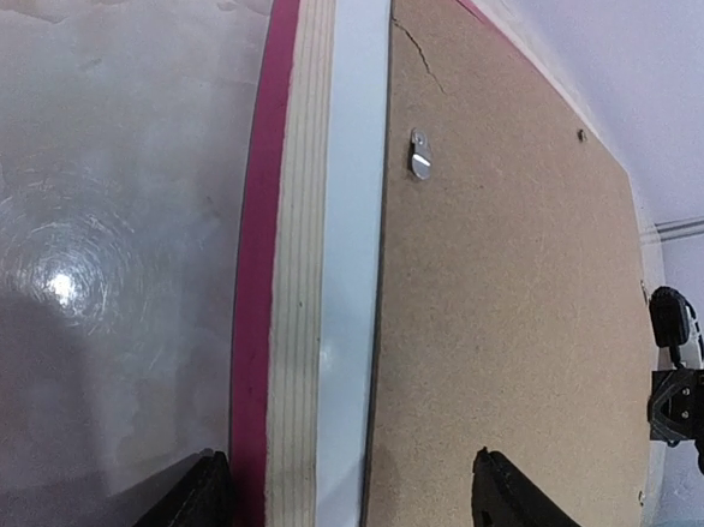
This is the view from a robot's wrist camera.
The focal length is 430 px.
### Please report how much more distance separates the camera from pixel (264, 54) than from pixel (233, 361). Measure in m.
That's about 0.022 m.

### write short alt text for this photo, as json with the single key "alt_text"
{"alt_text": "close view of the edge of a flat framed object with a brown board back and a small metal tab, next to a shiny grey surface"}

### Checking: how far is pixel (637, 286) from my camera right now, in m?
About 0.323 m.

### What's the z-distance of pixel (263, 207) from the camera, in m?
0.112 m.

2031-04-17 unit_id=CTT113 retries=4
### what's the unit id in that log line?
the unit id is CTT113.

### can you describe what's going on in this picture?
a camera is looking closely at a flat object with a brown board back, a small metal tab and pink, cream and pale edges. to its left is a shiny grey surface with a bright glare spot, and dark gripper tips show along the bottom. a black item sits at the right edge against a pale background.

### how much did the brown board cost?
there's no way to tell from the photo what the brown board cost.

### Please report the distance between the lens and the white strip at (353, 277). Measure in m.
Its depth is about 0.129 m.

